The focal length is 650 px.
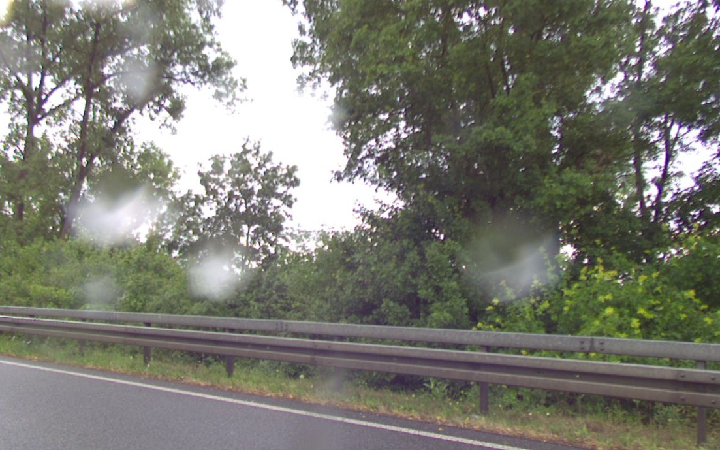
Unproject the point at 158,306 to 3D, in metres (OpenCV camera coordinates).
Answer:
(-3.95, 1.55, 12.33)

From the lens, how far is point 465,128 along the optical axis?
37.4 feet

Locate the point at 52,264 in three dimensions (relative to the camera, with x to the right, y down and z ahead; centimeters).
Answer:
(-867, 104, 1743)

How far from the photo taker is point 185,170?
164 ft

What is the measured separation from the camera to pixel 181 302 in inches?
488

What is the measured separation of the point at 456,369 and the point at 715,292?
3.93m

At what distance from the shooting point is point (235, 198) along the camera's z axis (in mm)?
46512

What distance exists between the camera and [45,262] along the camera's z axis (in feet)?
57.1

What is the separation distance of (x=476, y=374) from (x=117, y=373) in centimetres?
581

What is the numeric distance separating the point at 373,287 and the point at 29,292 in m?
9.98

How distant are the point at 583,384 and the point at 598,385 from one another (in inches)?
5.0

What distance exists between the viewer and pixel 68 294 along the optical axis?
47.4 ft

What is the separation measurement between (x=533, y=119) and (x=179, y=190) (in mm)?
41365

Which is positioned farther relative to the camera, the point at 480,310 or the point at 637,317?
the point at 480,310

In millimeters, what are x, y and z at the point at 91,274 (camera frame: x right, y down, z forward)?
(-6676, 1185, 15463)

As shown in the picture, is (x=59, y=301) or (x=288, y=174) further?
(x=288, y=174)

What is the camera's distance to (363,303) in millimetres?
10681

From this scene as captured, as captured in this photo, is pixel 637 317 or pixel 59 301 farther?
pixel 59 301

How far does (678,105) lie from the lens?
1034cm

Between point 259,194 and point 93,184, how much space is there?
11447 mm

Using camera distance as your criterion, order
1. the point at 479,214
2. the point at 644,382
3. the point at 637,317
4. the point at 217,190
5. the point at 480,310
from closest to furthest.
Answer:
the point at 644,382 → the point at 637,317 → the point at 480,310 → the point at 479,214 → the point at 217,190

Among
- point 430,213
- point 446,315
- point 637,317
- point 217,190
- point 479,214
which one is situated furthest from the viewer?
point 217,190

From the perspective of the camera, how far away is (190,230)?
1687 inches
